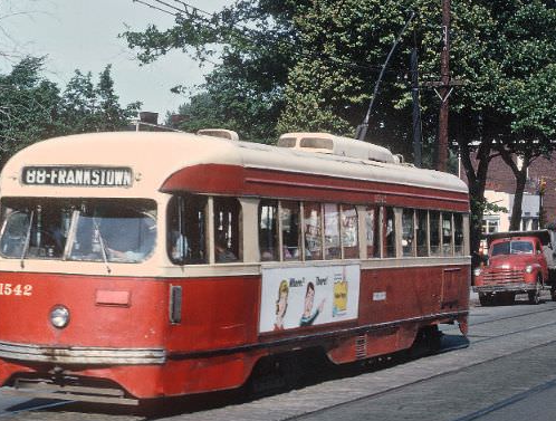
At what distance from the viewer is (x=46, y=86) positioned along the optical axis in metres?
53.8

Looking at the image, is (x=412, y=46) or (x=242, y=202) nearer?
(x=242, y=202)

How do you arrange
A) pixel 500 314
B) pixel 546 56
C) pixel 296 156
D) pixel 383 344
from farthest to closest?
pixel 546 56, pixel 500 314, pixel 383 344, pixel 296 156

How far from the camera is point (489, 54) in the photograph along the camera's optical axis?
132 ft

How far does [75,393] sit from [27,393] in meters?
0.57

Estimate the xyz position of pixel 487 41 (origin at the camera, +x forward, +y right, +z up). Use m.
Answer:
(39.96, 7.32, 5.90)

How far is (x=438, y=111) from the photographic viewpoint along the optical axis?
3979cm

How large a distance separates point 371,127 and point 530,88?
564 centimetres

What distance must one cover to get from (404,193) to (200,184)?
19.9 feet

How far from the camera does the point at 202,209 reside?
1227 centimetres

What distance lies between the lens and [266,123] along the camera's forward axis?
1666 inches

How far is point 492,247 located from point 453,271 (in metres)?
19.0

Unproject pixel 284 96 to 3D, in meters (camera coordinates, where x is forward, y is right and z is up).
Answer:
(39.36, 0.21, 3.94)

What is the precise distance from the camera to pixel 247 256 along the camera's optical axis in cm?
1294

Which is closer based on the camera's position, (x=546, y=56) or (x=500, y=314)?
(x=500, y=314)

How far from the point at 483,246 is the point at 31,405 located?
38415 millimetres

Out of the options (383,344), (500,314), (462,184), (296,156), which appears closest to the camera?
(296,156)

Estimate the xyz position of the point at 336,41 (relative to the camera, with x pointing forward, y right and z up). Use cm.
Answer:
(3677, 189, 545)

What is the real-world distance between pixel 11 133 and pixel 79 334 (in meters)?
44.0

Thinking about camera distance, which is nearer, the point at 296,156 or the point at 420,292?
the point at 296,156

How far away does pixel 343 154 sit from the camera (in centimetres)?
1690

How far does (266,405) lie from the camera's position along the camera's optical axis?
520 inches

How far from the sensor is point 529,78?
131 feet
